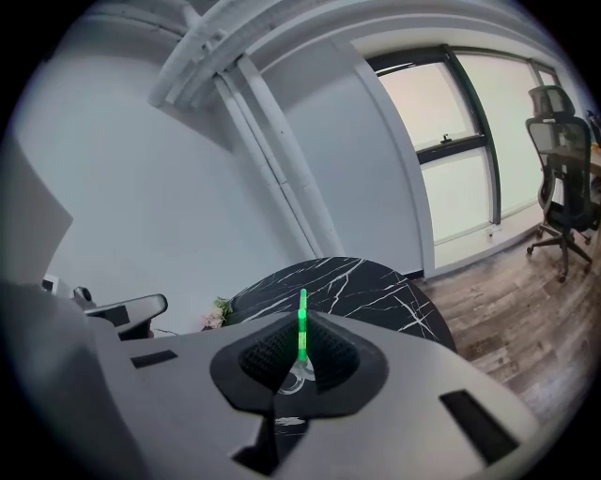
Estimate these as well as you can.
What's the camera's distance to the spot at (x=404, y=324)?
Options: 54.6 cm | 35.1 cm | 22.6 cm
22.6 cm

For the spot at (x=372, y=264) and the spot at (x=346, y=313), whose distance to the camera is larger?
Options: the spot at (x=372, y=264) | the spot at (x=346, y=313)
the spot at (x=372, y=264)

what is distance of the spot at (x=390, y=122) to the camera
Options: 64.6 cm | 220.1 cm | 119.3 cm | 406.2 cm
64.6 cm

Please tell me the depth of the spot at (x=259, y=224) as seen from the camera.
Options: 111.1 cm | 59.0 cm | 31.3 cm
111.1 cm

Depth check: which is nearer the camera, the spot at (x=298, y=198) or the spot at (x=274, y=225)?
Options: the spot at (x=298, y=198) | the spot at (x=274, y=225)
the spot at (x=298, y=198)

